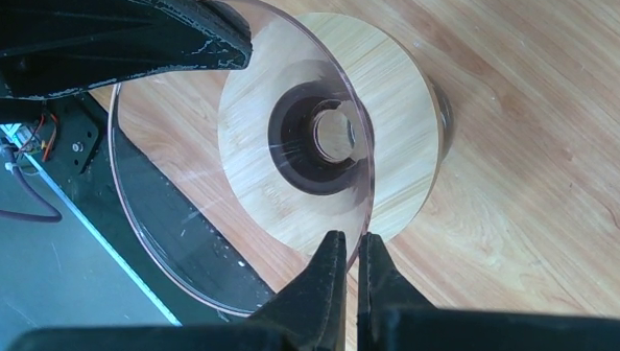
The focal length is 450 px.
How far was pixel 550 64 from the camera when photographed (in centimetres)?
28.7

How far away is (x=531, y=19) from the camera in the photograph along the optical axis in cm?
28.8

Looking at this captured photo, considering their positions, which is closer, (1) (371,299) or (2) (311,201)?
(1) (371,299)

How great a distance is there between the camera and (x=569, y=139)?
28.9cm

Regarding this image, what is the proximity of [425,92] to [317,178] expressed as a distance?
0.061 m

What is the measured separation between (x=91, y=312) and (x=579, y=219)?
0.540 m

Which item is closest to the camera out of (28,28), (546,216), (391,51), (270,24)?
(28,28)

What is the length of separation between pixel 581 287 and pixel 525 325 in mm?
332

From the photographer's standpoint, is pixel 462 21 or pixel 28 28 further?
pixel 462 21

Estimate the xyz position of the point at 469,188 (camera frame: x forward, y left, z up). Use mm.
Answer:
(327, -120, -10)

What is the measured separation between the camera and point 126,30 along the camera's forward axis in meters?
0.144

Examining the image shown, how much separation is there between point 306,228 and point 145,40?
102 mm

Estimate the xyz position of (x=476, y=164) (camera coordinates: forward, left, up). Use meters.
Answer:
(0.321, -0.124, 0.008)

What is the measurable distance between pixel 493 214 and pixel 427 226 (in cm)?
5.2

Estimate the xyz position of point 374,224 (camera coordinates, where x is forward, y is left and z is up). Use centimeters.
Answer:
(21.3, -3.1, -2.3)

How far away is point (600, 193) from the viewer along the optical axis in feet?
0.938

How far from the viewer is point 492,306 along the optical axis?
1.097ft

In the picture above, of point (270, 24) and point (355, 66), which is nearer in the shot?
point (270, 24)

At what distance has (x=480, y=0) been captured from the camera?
0.986 feet

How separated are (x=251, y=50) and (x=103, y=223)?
41.2 centimetres

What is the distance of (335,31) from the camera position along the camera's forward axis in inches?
8.05

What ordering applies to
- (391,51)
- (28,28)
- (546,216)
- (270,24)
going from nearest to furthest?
(28,28) < (270,24) < (391,51) < (546,216)

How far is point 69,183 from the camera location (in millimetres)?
529
